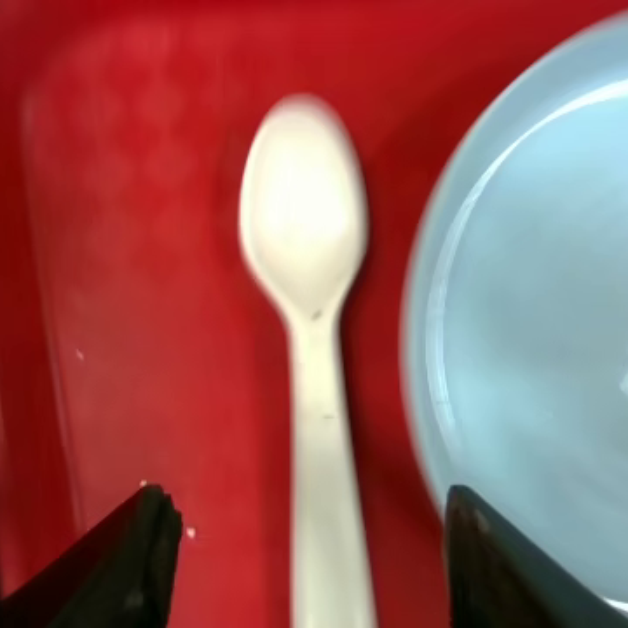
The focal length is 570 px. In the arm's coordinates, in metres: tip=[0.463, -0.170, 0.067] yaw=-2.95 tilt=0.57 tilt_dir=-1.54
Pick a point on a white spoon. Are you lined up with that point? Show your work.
White spoon: pixel (302, 262)
Where the gripper would land: (284, 456)
Error right in the picture ≈ 0.004 m
Error up in the picture ≈ 0.055 m
Picture right, in the arm's axes = (cos(yaw), sin(yaw)) = (cos(-2.95), sin(-2.95)) = (-0.982, -0.190)
Picture up, in the arm's axes = (-sin(yaw), cos(yaw)) = (0.190, -0.982)
Move = error right × picture right + error up × picture up = 0.004 × (-0.982, -0.190) + 0.055 × (0.190, -0.982) = (0.007, -0.055) m
Target = tip + move = (0.463, -0.170) + (0.007, -0.055) = (0.470, -0.225) m
Distance to move = √(0.007² + (-0.055)²) = 0.055 m
Lined up (within 0.02 m)? 0.055 ≥ 0.02, so no
